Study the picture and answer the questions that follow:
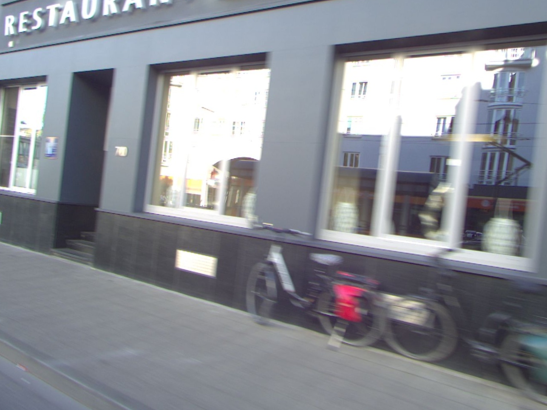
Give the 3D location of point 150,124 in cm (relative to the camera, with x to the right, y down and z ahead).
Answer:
(-202, -128, 705)

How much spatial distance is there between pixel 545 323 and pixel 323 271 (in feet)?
6.88

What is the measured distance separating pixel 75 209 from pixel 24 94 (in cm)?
327

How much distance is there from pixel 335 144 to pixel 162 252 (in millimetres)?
3040

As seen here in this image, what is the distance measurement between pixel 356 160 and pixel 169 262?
4.93 m

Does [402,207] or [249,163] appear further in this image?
[402,207]

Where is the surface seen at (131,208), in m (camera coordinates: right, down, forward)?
(-2.32, 0.06, 6.96)

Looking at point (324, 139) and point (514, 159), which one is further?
point (514, 159)

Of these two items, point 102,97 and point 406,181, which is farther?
point 406,181

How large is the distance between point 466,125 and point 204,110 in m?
5.73

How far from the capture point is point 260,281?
5211 mm

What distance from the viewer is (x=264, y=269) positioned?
16.7 ft

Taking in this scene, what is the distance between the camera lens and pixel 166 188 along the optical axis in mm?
8249

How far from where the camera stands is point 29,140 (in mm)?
9230

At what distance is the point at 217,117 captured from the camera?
9.27 meters

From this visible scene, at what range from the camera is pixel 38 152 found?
28.5 ft

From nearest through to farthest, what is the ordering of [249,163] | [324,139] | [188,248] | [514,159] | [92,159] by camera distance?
[324,139]
[188,248]
[92,159]
[249,163]
[514,159]

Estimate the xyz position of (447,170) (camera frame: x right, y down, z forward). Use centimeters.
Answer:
(542, -102, 1289)

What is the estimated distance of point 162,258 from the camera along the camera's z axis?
20.9 feet

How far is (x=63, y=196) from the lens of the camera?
814 cm

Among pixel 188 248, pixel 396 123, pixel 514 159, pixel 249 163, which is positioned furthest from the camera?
pixel 514 159

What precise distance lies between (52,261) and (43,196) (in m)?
1.52

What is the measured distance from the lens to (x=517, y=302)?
3487 mm
